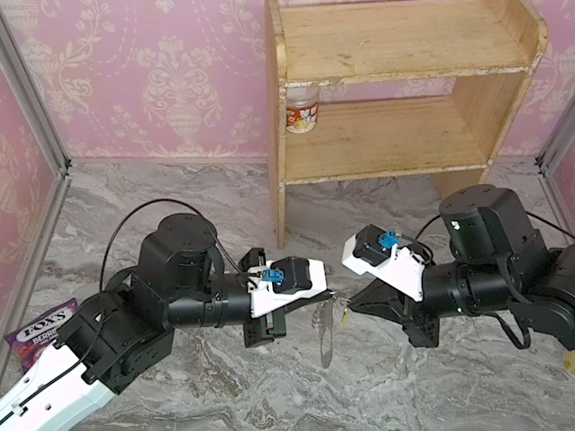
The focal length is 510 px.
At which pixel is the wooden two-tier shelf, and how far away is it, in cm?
(450, 143), 97.1 cm
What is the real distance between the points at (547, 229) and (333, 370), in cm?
58.1
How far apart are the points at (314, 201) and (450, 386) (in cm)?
48.3
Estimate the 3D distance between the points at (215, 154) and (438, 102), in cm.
53.9
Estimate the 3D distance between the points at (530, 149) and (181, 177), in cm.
86.1
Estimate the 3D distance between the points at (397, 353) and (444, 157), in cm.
37.1
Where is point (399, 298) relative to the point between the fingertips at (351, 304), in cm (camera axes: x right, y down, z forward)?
4.3, -2.0, -6.9
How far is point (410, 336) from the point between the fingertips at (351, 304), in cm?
8.7
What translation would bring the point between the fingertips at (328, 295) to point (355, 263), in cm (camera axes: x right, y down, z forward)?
2.0, -4.7, -8.0
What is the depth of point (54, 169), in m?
1.262
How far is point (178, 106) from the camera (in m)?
1.156
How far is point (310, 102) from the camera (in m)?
0.935
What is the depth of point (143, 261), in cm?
47.4
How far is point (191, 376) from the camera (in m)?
0.895
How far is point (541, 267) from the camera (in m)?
0.478
